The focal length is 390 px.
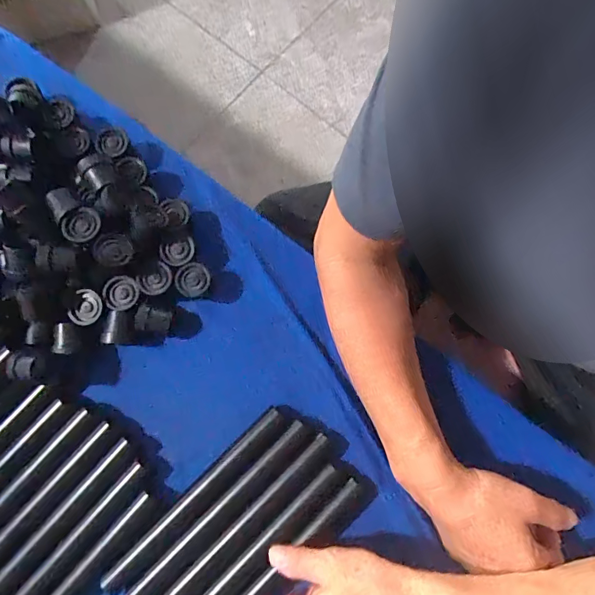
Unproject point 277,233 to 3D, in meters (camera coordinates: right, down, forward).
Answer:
(-0.022, -0.072, 0.437)

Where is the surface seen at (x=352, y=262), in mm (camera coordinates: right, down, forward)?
(49, -31, 347)

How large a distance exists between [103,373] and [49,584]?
0.19m

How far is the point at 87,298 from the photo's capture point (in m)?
0.39

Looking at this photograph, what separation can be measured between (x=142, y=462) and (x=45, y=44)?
142.2cm

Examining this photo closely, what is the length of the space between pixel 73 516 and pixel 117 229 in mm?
276

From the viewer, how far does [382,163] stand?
0.34m

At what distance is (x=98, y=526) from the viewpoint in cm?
36.8

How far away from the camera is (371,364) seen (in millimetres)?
351

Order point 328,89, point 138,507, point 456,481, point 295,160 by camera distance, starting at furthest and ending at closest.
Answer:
point 328,89 → point 295,160 → point 138,507 → point 456,481

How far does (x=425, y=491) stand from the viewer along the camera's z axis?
1.097 ft

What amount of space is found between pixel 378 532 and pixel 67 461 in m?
0.31

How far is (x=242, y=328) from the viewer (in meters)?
0.43

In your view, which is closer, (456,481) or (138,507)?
(456,481)

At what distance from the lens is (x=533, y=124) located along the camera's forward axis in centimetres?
35.4

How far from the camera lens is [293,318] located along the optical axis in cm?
44.4

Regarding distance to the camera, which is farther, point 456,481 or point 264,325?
point 264,325

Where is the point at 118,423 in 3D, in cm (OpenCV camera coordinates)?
(-18.0, 12.6, 39.1)

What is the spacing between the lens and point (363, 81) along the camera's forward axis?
1.21 meters

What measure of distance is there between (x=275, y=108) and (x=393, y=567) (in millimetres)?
1249

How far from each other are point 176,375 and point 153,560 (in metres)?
0.17

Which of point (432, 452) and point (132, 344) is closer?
point (432, 452)

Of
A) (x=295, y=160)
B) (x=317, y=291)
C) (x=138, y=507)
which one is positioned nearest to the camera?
(x=138, y=507)
